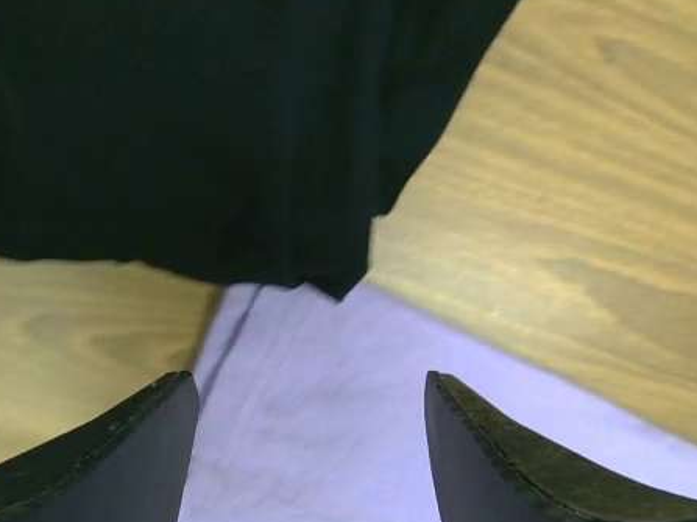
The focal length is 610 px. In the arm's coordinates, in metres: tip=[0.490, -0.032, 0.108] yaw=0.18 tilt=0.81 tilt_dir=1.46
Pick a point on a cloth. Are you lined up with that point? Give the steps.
Cloth: at (198, 106)
Spot straight below the gripper: (251, 333)
Error right in the image ≈ -0.021 m
Error up in the image ≈ 0.075 m
Image right, in the arm's axes = (cos(yaw), sin(yaw)) = (cos(0.18), sin(0.18)) = (0.984, 0.179)
Image up, in the arm's axes = (-sin(yaw), cos(yaw)) = (-0.179, 0.984)
Move = error right · image right + error up · image up = -0.021 · (0.984, 0.179) + 0.075 · (-0.179, 0.984) = (-0.034, 0.070) m
New position = tip + move = (0.490, -0.032) + (-0.034, 0.070) = (0.456, 0.038) m
Distance to move = √((-0.034)² + 0.070²) = 0.078 m
Lined up (within 0.02 m)? 0.078 ≥ 0.02, so no
